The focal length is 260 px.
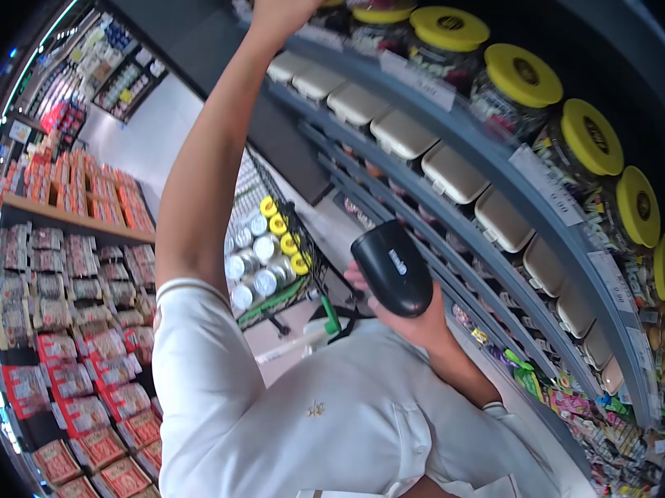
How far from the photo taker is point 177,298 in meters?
0.18

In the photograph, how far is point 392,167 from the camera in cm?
47.1

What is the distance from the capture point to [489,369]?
1298 mm

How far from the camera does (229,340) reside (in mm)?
201

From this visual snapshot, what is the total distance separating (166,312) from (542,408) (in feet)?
5.96

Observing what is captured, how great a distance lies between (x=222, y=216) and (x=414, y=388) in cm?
29.2

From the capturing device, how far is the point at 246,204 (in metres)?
1.22

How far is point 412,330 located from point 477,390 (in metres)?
0.20

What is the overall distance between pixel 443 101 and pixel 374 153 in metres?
0.26

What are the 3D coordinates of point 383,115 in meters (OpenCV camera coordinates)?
(0.091, -0.248, 0.419)

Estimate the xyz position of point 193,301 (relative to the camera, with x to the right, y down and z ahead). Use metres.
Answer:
(-0.115, 0.042, 0.185)

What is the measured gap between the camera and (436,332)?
0.906ft

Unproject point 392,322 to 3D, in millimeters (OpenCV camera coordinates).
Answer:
(64, 80, 262)

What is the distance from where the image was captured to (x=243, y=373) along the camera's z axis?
0.665 feet

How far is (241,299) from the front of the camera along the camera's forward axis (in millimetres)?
889

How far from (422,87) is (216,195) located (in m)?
0.25

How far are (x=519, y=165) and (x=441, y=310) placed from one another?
0.619 feet

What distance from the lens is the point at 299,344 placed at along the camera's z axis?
60.4 cm
